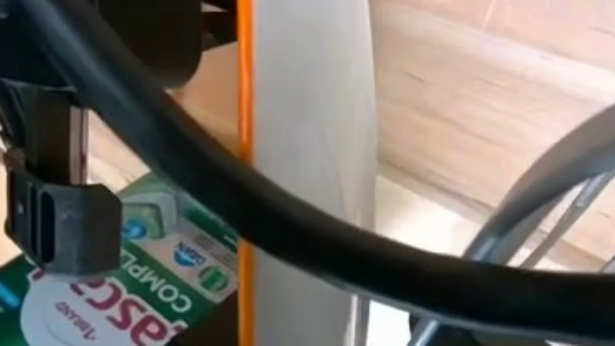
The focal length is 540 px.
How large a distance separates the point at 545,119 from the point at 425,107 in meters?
0.04

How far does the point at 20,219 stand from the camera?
0.15 m

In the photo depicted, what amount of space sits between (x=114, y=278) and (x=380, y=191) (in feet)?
0.48

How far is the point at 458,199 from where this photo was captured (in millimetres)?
229

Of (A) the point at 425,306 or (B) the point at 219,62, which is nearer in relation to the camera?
(A) the point at 425,306

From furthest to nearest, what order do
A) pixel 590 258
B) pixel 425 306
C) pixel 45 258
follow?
pixel 590 258 > pixel 45 258 > pixel 425 306

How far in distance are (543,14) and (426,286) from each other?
0.475 ft

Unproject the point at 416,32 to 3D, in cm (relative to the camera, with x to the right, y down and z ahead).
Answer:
(3.9, -5.0, 19.8)

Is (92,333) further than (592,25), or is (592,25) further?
(92,333)

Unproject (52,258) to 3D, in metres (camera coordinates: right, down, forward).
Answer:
(-0.072, 0.024, 0.150)

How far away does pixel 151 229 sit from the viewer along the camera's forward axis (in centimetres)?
29.5

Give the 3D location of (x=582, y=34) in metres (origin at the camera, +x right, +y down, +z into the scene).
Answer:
(0.082, -0.041, 0.165)

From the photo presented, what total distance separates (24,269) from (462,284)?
0.29m

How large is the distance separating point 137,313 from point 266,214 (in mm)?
237

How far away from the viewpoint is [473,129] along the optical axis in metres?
0.21

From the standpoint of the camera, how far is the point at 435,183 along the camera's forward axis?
0.23m

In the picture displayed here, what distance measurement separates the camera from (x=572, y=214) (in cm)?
19.7

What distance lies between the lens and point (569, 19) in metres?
0.17

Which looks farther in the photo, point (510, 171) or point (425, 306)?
point (510, 171)

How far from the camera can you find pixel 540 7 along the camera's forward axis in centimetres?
16.8

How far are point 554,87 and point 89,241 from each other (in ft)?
0.50

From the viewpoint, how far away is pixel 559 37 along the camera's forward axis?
6.68 inches

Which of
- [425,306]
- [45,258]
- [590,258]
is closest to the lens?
[425,306]
